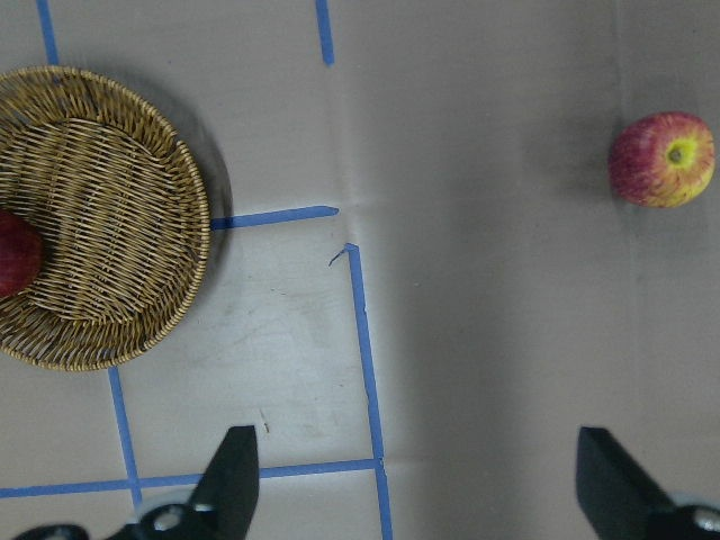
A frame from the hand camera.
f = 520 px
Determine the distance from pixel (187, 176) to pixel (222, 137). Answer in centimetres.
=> approx 4.9 centimetres
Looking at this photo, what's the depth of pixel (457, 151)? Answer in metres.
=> I'd say 0.441 metres.
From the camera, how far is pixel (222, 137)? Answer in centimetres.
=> Its depth is about 44.7 centimetres.
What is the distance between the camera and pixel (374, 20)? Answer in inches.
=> Approximately 17.0 inches.
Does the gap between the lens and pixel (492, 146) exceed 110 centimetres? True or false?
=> False.
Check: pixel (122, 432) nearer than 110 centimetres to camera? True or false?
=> True.
